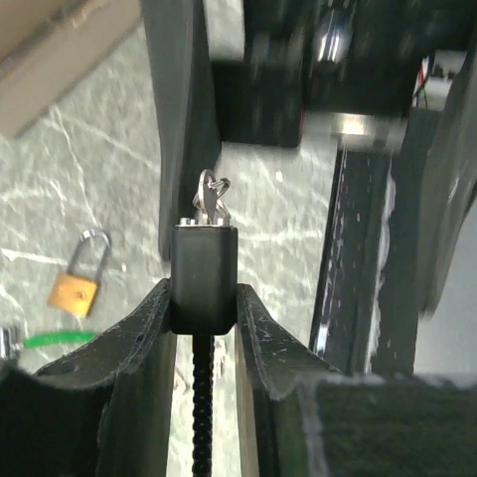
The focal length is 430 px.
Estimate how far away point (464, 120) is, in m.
0.135
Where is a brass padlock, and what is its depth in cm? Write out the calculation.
Pixel: (75, 288)
Endpoints: (66, 311), (98, 229)
Size in pixels = sqrt((98 - 66)**2 + (311 - 229)**2) = 88 px
Actual size ~ 11.8 cm
Depth = focal length * actual size / size in pixels = 430 * 11.8 / 88 = 57.7 cm
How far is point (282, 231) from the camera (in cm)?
57.4
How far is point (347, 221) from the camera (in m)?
0.571
